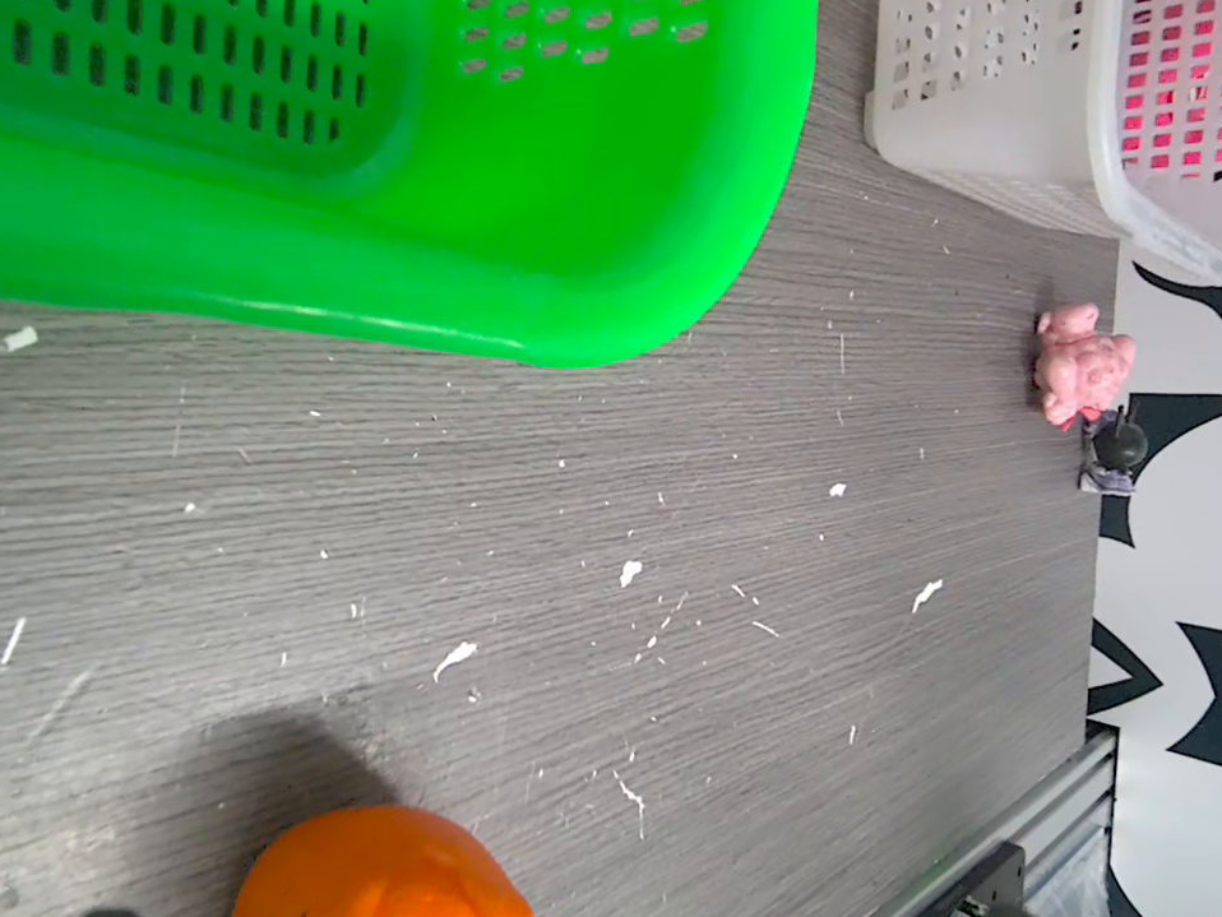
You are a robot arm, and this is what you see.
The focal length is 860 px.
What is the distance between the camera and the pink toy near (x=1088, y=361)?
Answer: 0.501 m
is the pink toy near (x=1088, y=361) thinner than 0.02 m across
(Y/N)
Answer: N
